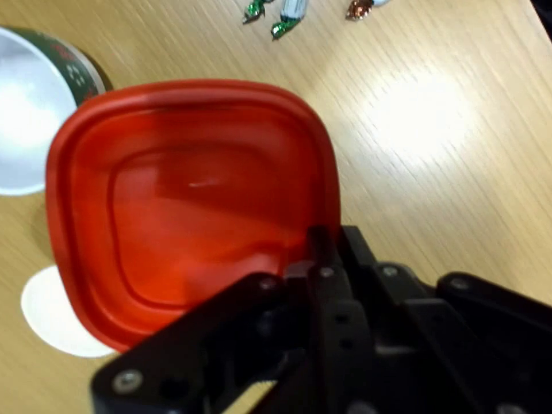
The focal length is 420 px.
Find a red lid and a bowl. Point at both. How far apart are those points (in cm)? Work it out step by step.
Red lid: pixel (192, 186), depth ≈ 19.1 cm
Bowl: pixel (0, 79), depth ≈ 34.2 cm
Offset across the image ≈ 20.1 cm
Depth offset = 34.2 − 19.1 = 15.1 cm
Total distance = √(offset across the image² + depth offset²) = √(20.1² + 15.1²) = 25.1 cm
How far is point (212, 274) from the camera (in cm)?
20.5
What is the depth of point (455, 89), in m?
0.36
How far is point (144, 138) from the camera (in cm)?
17.5
